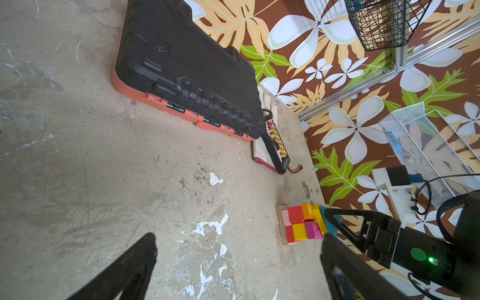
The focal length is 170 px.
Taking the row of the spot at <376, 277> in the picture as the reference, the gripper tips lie above it.
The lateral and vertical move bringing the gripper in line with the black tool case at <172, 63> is 8.3 cm left and 8.2 cm up.
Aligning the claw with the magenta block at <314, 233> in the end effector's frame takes 14.5 cm right and 19.2 cm down.
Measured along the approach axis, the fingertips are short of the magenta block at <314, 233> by 15.5 cm.
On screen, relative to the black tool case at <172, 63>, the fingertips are lower.
